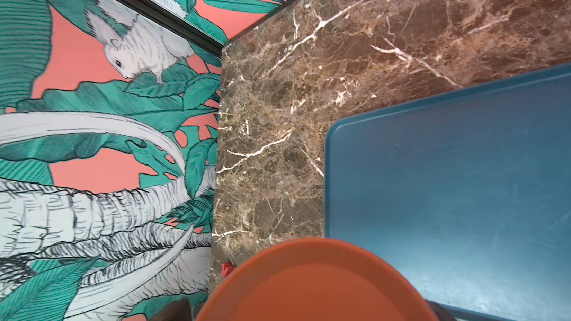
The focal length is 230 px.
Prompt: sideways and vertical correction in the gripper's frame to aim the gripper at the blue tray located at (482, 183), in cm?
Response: right: 22.0 / down: 4.9

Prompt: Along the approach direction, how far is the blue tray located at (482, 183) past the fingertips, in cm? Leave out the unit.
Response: 19.1

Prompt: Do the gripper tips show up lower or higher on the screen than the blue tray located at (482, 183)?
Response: lower

